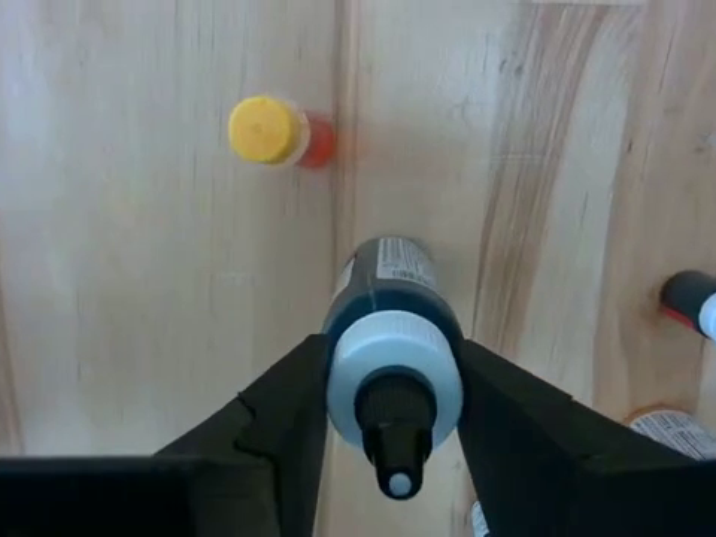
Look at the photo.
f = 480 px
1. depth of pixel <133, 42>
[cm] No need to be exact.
17 cm.
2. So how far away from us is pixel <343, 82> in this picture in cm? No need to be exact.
17 cm.
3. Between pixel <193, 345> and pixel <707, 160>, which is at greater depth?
Pixel <193, 345>.
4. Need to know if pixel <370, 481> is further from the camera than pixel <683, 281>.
Yes.
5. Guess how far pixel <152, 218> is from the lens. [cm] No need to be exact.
19 cm.
